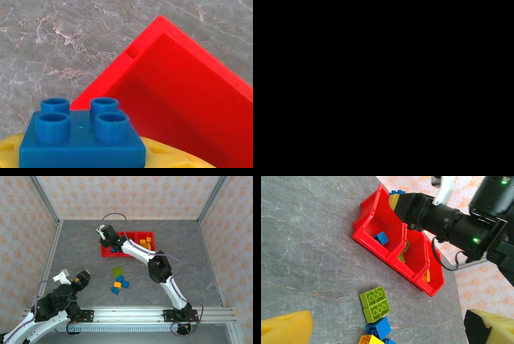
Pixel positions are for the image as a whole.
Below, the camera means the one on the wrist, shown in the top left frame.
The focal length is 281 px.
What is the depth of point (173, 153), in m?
0.079
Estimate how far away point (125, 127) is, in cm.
7.3
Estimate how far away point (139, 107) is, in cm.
22.9
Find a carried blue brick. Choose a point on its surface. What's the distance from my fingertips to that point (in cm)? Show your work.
Where the fingertips would meet: at (92, 153), depth ≈ 9.3 cm
Carried blue brick: at (82, 154), depth ≈ 6.7 cm
Ahead = object depth − fingertip depth = 6.7 − 9.3 = -2.6 cm
Right of the fingertips ≈ -0.3 cm
Down from the fingertips ≈ -0.9 cm
Distance = √(ahead² + right² + down²) = √((-2.6)² + (-0.3)² + (-0.9)²) = 2.8 cm
